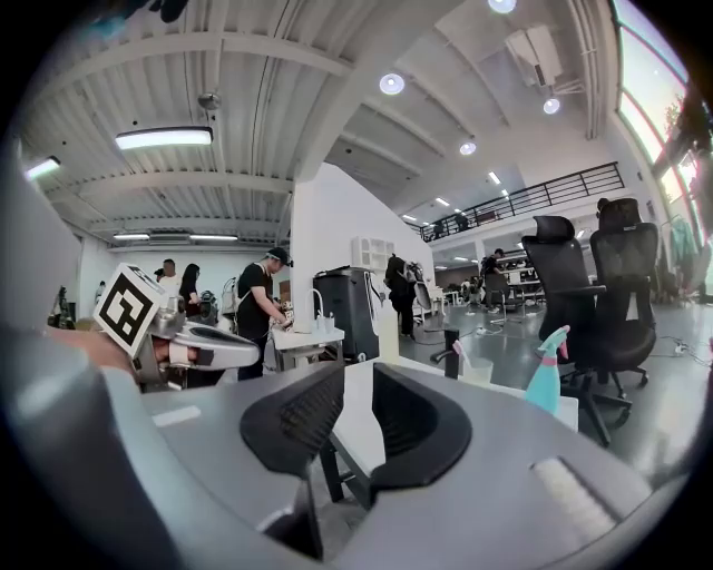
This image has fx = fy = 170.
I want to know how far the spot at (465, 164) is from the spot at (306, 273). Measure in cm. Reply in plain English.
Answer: The estimated distance from the spot at (306, 273) to the spot at (465, 164) is 619.6 centimetres.
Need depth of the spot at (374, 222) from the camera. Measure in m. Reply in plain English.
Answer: The range from the camera to the spot at (374, 222) is 3.524 metres.
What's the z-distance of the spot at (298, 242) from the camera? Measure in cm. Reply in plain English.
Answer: The z-distance from the camera to the spot at (298, 242) is 190.5 centimetres.
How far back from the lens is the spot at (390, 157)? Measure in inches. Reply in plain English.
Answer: In this image, the depth of the spot at (390, 157) is roughly 193.6 inches.
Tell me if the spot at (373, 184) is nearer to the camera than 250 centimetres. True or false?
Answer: False.
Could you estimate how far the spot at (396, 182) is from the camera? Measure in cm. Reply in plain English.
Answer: In this image, the depth of the spot at (396, 182) is roughly 607.9 centimetres.
